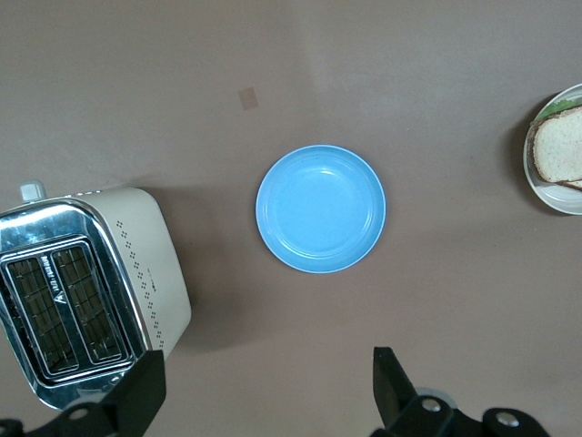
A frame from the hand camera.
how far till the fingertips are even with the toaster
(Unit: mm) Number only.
258
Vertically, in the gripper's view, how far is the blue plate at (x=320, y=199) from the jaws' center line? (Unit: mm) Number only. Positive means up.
63
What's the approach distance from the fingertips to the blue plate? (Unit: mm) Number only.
396
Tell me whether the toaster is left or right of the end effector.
left
